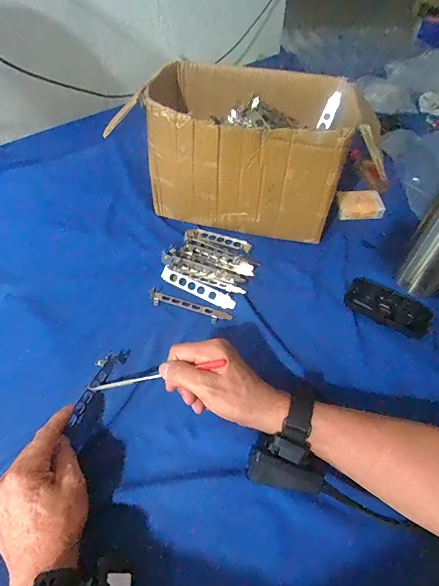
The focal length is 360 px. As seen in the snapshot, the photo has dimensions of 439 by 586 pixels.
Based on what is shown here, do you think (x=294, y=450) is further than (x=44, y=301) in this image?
No

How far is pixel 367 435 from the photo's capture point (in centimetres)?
34.3

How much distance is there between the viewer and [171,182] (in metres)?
0.559

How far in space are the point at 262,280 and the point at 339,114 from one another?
0.971 ft

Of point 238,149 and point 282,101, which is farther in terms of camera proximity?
point 282,101

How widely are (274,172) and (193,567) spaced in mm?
472

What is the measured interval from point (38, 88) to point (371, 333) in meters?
1.049

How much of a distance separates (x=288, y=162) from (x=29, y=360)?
1.413 ft

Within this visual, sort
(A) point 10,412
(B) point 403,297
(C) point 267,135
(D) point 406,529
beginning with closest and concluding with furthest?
(D) point 406,529 → (A) point 10,412 → (C) point 267,135 → (B) point 403,297

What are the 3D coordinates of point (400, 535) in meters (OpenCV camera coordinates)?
(0.171, 0.229, 0.337)

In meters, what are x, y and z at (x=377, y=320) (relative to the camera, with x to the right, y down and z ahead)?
(0.215, 0.038, 0.484)

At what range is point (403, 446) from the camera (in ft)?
1.093

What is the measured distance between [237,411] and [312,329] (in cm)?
22.2

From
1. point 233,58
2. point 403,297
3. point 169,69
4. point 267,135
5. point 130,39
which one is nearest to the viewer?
point 267,135

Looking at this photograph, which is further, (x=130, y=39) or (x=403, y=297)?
(x=130, y=39)

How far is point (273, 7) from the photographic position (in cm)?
130.0

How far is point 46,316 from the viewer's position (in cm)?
48.7

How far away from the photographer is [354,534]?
0.342 meters

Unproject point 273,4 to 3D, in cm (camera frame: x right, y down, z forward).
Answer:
(19.5, -105.0, 129.3)

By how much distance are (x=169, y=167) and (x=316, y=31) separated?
3.405ft

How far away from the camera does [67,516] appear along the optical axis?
304 mm

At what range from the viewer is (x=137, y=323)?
494 millimetres

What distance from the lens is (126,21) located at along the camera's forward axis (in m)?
1.048
